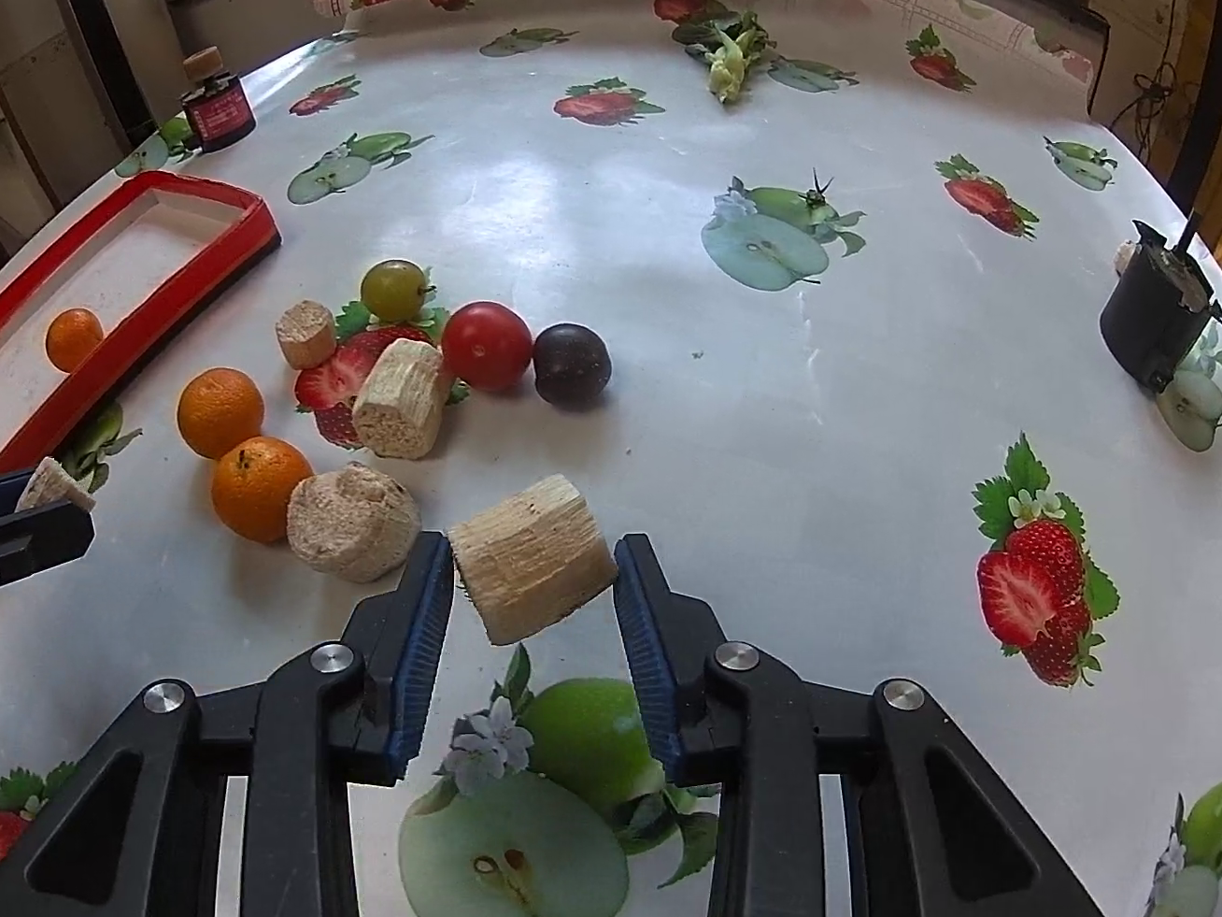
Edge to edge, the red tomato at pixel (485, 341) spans three centimetres.
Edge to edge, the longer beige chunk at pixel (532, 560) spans three centimetres.
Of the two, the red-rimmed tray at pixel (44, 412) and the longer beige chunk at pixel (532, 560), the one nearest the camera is the longer beige chunk.
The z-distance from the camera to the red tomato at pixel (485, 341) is nineteen centimetres.
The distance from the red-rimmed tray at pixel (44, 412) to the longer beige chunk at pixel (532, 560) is twenty-four centimetres.
